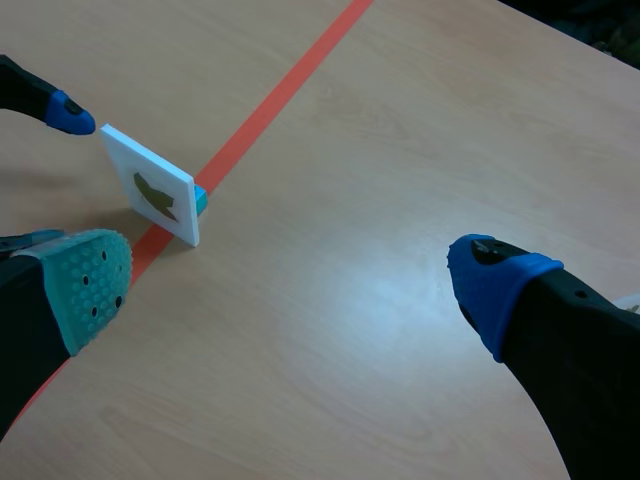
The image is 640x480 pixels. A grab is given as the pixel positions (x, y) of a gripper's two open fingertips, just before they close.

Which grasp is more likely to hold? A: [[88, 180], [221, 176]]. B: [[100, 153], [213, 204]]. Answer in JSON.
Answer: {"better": "B", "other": "slips"}

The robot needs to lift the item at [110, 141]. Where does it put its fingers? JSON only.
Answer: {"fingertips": [[136, 218], [164, 139]]}

